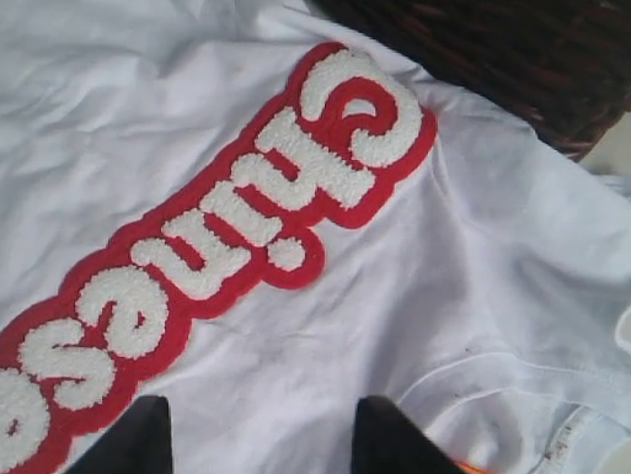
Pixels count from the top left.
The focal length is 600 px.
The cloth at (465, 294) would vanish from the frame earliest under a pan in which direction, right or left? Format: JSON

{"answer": "left"}

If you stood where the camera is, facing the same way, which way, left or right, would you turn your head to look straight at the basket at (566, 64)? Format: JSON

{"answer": "right"}

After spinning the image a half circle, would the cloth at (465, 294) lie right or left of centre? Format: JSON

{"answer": "left"}

